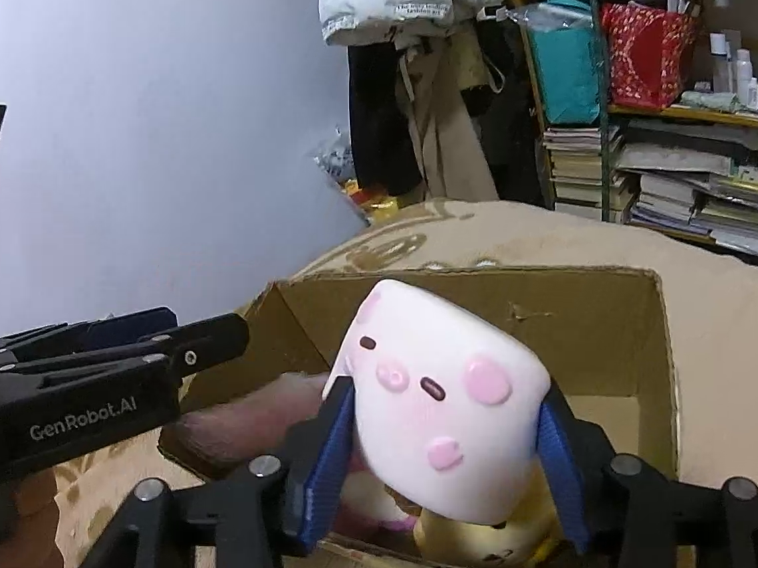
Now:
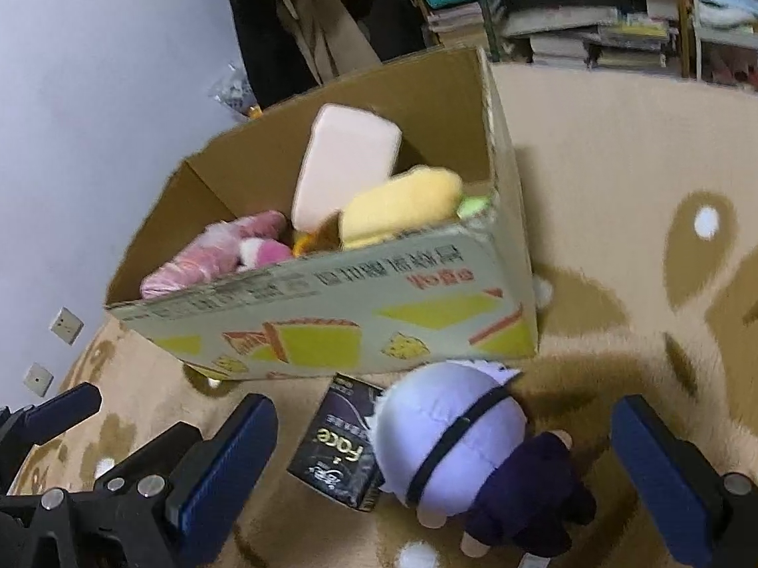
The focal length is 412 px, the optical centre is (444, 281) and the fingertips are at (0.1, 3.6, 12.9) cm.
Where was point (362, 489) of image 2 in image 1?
out of view
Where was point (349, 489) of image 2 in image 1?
out of view
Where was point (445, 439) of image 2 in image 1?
out of view
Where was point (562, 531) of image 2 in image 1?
out of view
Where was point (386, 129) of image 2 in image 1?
[536, 370]
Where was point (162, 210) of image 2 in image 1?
[237, 356]
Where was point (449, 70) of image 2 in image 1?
[621, 294]
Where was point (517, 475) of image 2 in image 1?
out of view
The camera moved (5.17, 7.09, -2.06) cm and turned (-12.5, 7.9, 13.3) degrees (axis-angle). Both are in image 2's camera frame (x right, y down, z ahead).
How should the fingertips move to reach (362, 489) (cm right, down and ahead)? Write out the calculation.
Same point in image 1: out of view, so can't triangulate
Depth: about 18.2 cm
Right of the camera: about -4.1 cm
Down from the camera: about 10.3 cm
Offset = (right, down, depth) - fingertips = (-4.1, 10.3, 18.2) - (0.1, 3.6, 12.9) = (-4.2, 6.7, 5.3) cm
Between the fingers? no
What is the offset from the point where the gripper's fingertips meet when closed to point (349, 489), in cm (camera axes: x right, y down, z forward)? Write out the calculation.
Same point in image 1: out of view, so can't triangulate
Depth: about 18.2 cm
Right of the camera: about -4.7 cm
Down from the camera: about 10.3 cm
Offset = (right, down, depth) - fingertips = (-4.7, 10.3, 18.2) - (0.1, 3.6, 12.9) = (-4.8, 6.7, 5.3) cm
Between the fingers? no
